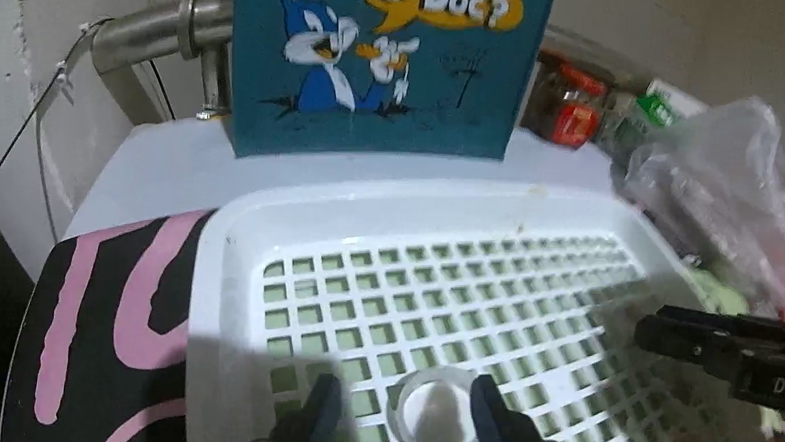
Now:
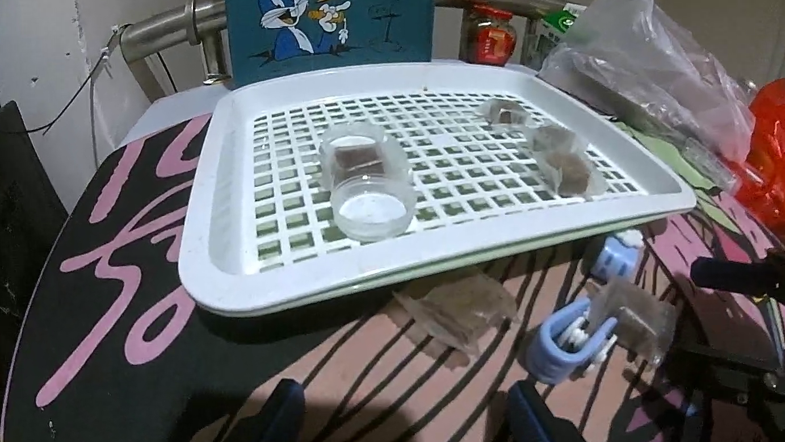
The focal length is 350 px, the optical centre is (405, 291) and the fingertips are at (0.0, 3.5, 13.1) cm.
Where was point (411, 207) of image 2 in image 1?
out of view
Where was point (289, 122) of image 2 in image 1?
[322, 287]
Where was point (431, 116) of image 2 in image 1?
[527, 291]
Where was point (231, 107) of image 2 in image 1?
[227, 242]
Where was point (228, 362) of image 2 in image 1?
out of view
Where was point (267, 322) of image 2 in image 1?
out of view
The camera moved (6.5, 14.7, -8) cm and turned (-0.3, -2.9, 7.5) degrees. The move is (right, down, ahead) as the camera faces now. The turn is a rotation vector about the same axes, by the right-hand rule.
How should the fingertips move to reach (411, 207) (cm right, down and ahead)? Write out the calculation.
Match in image 1: out of view, so can't triangulate
Depth by eye ≈ 17.3 cm
Right of the camera = (x − centre x) × depth ÷ focal length = (411 − 405) × 17.3 ÷ 350 = 0.3 cm
Down from the camera = (y − centre y) × depth ÷ focal length = (207 − 291) × 17.3 ÷ 350 = -4.2 cm
From the fingertips = (right, down, depth) − fingertips = (0.3, -4.2, 17.3) − (0.0, 3.5, 13.1) = (0.3, -7.7, 4.2) cm
Is that point where the fingertips would close? no
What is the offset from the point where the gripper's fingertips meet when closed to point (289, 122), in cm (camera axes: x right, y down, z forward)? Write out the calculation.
Match in image 1: (322, 287)
Lens distortion: too large to triangulate
Depth by eye ≈ 24.9 cm
Right of the camera ≈ -9.4 cm
Down from the camera ≈ -13.7 cm
From the fingertips = (right, down, depth) − fingertips = (-9.4, -13.7, 24.9) − (0.0, 3.5, 13.1) = (-9.4, -17.2, 11.8) cm
Is that point where the fingertips would close? no
